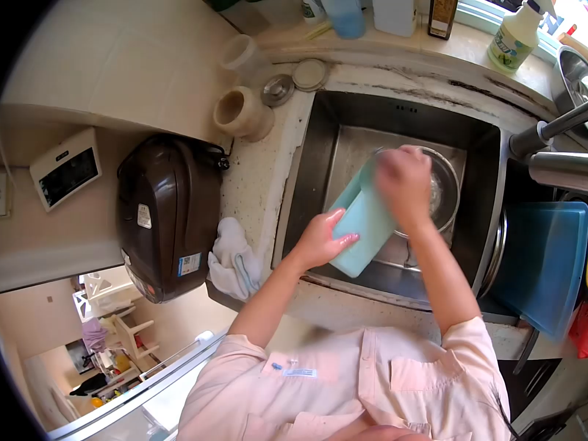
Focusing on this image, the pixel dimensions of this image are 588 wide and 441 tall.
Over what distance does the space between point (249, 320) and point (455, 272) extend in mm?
338

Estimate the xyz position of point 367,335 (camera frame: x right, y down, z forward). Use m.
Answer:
(0.127, 0.205, 0.348)

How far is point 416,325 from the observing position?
14.84 inches

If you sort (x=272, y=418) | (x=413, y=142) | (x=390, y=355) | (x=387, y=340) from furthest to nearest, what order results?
(x=413, y=142) → (x=387, y=340) → (x=390, y=355) → (x=272, y=418)

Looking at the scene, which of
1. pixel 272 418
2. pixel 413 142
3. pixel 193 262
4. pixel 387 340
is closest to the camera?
pixel 272 418

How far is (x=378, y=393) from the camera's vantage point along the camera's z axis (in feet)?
0.658

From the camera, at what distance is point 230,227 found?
47.2cm

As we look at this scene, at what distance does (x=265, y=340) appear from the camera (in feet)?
1.186

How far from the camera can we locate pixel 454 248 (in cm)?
50.3

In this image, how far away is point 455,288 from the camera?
259 millimetres

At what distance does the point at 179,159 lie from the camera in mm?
376

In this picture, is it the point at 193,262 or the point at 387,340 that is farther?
the point at 193,262

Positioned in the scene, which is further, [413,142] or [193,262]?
[413,142]

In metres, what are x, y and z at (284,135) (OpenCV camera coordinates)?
(-0.025, -0.183, 0.462)

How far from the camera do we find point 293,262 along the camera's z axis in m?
0.339

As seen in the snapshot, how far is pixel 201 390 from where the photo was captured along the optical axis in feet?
0.656

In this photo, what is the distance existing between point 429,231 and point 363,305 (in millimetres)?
211

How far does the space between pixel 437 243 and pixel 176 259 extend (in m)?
0.451

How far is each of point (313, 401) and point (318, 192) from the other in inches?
19.73

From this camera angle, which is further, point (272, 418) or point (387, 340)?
point (387, 340)

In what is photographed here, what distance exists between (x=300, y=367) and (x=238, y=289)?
0.244 meters

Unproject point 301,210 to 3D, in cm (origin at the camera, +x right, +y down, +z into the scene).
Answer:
(1.7, -2.4, 51.4)

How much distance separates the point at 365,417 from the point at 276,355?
0.158 metres
